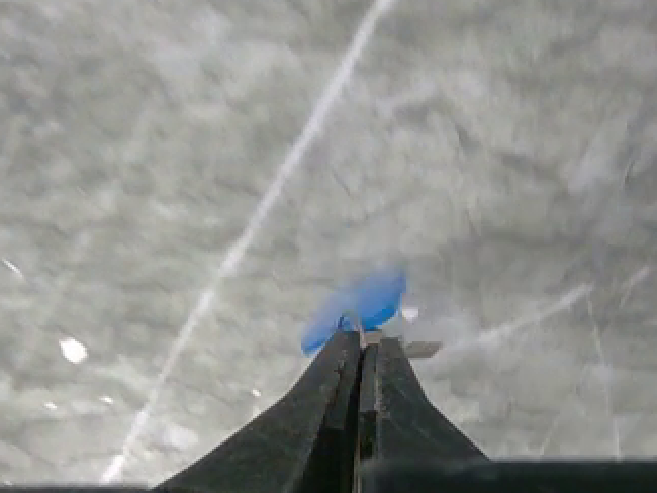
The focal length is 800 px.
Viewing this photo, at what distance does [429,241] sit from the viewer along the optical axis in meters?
0.206

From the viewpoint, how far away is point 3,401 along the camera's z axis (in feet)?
0.783

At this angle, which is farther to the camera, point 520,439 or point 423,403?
point 520,439

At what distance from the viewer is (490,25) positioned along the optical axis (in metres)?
0.202

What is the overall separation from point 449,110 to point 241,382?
0.092m

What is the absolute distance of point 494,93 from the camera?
201mm

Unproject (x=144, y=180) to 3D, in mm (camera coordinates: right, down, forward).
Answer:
(-51, -18, 227)

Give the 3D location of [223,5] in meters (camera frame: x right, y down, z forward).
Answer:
(-0.028, -0.066, 0.220)

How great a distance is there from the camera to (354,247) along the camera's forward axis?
0.211 metres

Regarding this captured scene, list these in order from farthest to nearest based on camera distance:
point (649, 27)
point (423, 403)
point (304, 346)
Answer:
point (304, 346)
point (649, 27)
point (423, 403)

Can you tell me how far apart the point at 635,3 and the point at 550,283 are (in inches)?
2.88

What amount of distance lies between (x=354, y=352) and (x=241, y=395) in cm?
9.1

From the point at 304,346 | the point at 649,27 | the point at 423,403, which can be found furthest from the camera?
the point at 304,346

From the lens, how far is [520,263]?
0.200 meters

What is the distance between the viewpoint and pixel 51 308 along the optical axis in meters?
0.234

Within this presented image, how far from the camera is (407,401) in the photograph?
4.17 inches

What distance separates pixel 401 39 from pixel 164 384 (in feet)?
0.375

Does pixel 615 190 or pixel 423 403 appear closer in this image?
pixel 423 403

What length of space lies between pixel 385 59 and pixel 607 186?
0.217ft

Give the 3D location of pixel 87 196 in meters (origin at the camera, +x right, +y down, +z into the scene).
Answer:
(-0.068, -0.014, 0.231)

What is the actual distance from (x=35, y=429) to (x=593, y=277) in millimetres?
163

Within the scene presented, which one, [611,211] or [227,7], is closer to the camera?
[611,211]

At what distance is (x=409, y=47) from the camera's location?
207 mm
